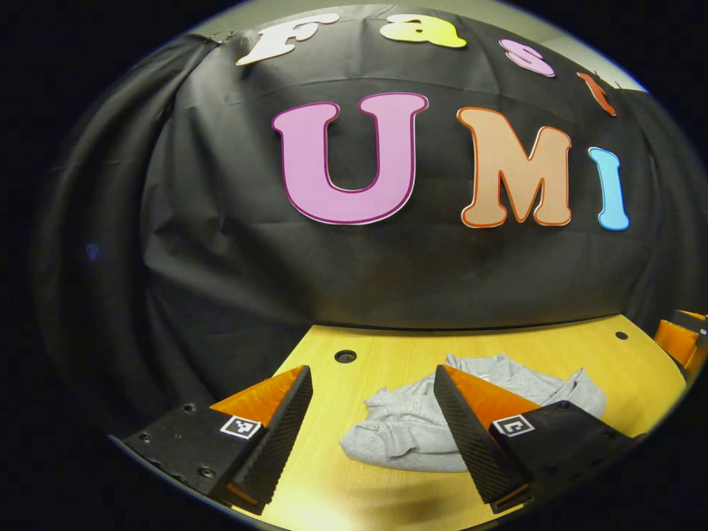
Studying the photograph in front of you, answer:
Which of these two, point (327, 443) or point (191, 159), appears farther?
point (191, 159)

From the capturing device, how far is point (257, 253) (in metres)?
0.514

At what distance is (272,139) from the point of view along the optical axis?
15.79 inches

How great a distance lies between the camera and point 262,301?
559mm

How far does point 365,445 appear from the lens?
0.257m

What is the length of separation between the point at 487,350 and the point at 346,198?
52.2 centimetres

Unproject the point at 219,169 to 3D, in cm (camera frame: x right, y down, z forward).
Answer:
(-31.9, -25.3, 44.3)

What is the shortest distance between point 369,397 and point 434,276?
12.16 inches

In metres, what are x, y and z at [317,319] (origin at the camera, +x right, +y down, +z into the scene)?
(-0.096, 0.158, 0.591)

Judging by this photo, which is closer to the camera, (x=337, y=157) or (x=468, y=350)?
(x=337, y=157)

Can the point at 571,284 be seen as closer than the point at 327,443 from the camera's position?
No

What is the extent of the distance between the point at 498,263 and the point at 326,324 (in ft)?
1.511

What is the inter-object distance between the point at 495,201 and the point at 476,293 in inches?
8.62

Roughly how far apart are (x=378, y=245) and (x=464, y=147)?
26.9cm

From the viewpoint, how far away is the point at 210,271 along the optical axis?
1.727 ft

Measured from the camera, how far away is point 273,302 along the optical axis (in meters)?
0.564

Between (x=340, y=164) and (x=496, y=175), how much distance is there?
28.8 cm

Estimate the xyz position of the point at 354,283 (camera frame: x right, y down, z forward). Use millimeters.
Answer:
(1, 44, 504)

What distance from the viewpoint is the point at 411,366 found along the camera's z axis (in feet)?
1.584

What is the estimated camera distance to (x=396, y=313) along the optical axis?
51.4 cm

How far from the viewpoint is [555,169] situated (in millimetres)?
303
